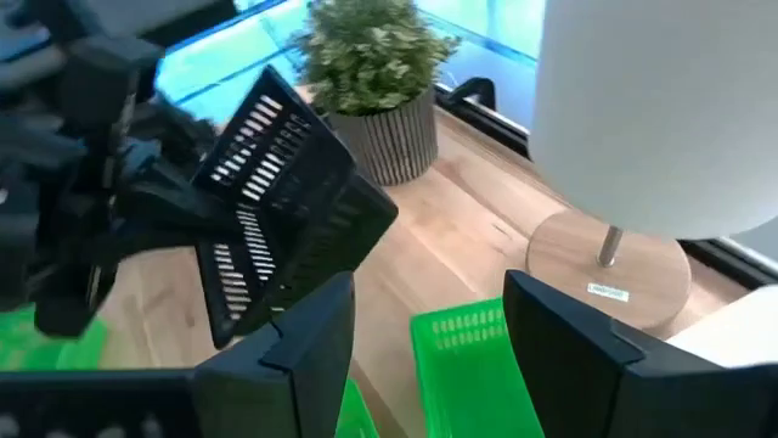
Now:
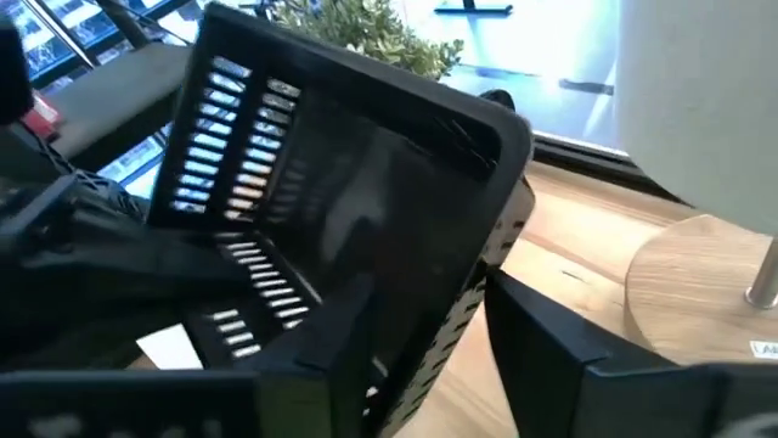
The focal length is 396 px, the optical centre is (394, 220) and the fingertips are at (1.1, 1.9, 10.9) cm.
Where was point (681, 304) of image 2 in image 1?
[557, 256]
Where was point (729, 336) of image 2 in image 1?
[579, 278]
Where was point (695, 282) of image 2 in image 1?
[570, 245]
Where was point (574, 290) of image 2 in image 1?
[498, 239]
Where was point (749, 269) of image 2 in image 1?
[599, 241]
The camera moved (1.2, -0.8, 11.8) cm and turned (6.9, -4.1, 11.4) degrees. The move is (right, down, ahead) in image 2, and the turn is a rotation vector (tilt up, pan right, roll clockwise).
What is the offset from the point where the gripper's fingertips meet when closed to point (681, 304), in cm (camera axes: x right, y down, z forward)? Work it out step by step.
In image 1: (557, 256)
Lens distortion: small
Without the rotation = (557, 256) rotated by (-6.9, 4.1, -11.4) degrees = (603, 269)
Shift in x = 603 - 681 = -78 px
Pixels from centre = 603 - 394 = 209 px
Depth = (focal length * move right - pixels from centre * move ahead) / shift = (396 * 1.2 - 209 * 11.8) / (-78) = (475.2 - 2466.2) / (-78) = -1991 / (-78) = 25.5 cm
Right of the camera ≈ 18.7 cm
Down from the camera ≈ 5.5 cm
From the fingertips = (right, down, depth) - fingertips = (18.7, 5.5, 25.5) - (1.1, 1.9, 10.9) = (17.6, 3.6, 14.6) cm
Between the fingers? no
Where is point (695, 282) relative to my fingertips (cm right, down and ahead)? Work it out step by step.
In image 1: (570, 245)
Lens distortion: small
Without the rotation = (570, 245) rotated by (-6.9, 4.1, -11.4) degrees = (613, 255)
Shift in x = 613 - 695 = -82 px
Pixels from centre = 613 - 394 = 219 px
Depth = (focal length * move right - pixels from centre * move ahead) / shift = (396 * 1.2 - 219 * 11.8) / (-82) = (475.2 - 2584.2) / (-82) = -2109 / (-82) = 25.7 cm
Right of the camera ≈ 19.8 cm
Down from the camera ≈ 4.1 cm
From the fingertips = (right, down, depth) - fingertips = (19.8, 4.1, 25.7) - (1.1, 1.9, 10.9) = (18.7, 2.2, 14.8) cm
Between the fingers? no
